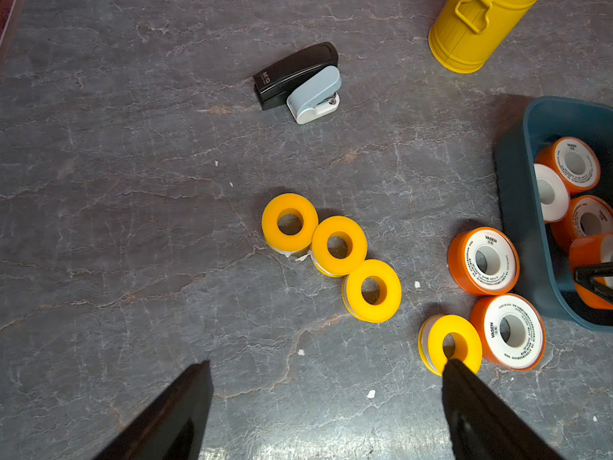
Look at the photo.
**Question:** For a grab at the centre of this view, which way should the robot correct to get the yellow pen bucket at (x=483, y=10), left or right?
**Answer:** Right.

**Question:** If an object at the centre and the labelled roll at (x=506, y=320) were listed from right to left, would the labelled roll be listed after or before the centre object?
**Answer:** Before.

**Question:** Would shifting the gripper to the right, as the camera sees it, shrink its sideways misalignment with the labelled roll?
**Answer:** Yes.

